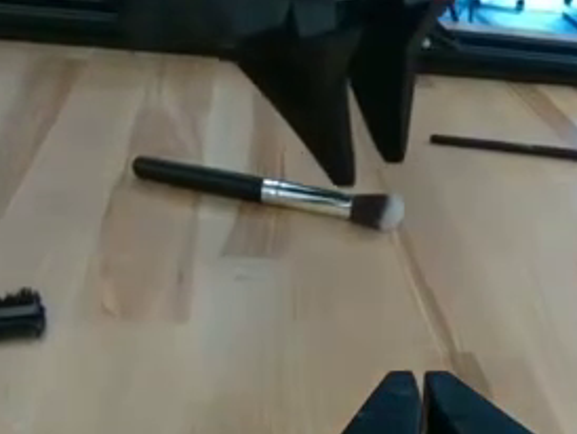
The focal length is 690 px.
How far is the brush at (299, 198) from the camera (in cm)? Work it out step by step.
Real size ≈ 13.7 cm
Endpoints: (136, 173), (402, 215)
Size in pixels = √((402 - 136)² + (215 - 173)²) = 269 px
Depth = focal length × real size / size in pixels = 690 × 13.7 / 269 = 35.1 cm
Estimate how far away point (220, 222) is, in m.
0.33
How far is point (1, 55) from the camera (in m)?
0.47
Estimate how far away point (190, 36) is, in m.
0.22
